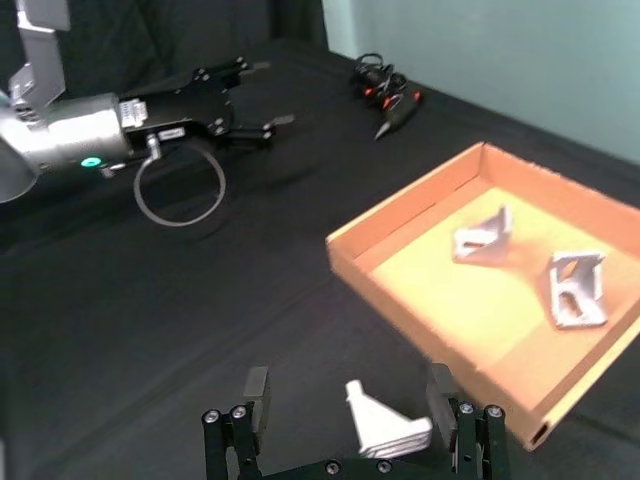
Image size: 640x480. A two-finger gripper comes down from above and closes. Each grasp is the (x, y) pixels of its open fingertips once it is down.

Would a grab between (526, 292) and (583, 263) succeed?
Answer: Yes

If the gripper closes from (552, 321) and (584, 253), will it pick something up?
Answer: No

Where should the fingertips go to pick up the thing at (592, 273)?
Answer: [[515, 270], [630, 301]]

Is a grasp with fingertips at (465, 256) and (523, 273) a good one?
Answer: No

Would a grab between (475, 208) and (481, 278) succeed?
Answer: Yes

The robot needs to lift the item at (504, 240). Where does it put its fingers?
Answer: [[485, 209], [509, 279]]

